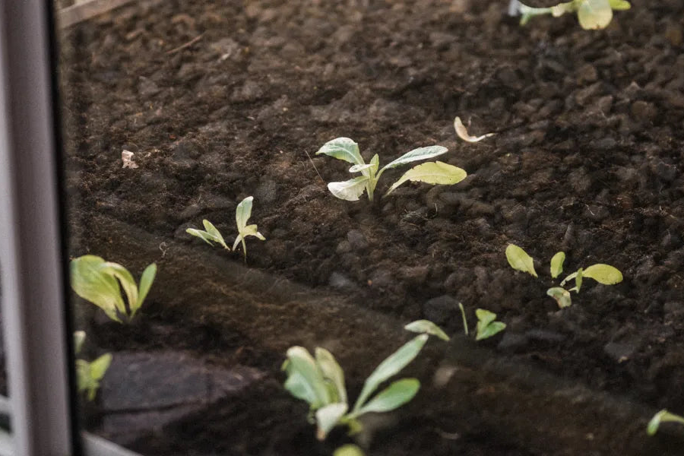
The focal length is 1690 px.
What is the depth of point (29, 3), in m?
1.352
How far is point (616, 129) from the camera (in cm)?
204.2
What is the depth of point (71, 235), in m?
1.460
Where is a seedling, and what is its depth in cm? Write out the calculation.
Location: (378, 170)
Edges: (319, 153), (468, 173)
Span in the image = √((468 - 319)² + (173 - 153)²) = 150 px
Actual span ≈ 16.7 cm
Depth = focal length · actual span / span in the image = 1690 · 16.7 / 150 = 188.2 cm
